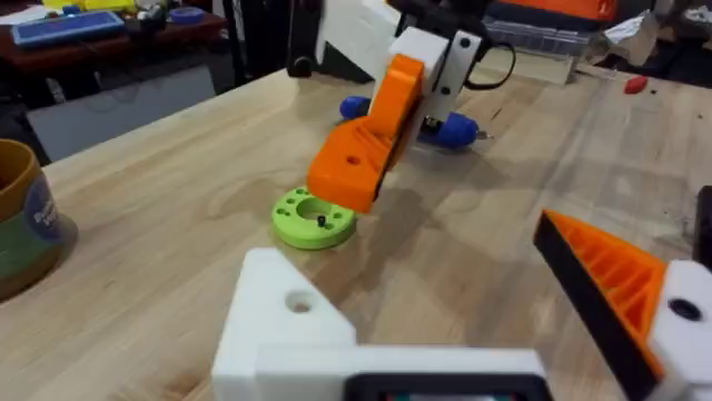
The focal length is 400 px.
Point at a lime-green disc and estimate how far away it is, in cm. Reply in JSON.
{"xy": [315, 224], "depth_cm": 40.9}
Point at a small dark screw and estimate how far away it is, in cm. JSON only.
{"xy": [685, 310], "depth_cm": 11.1}
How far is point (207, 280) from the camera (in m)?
0.378
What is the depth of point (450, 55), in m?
0.301
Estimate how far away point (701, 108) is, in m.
0.678
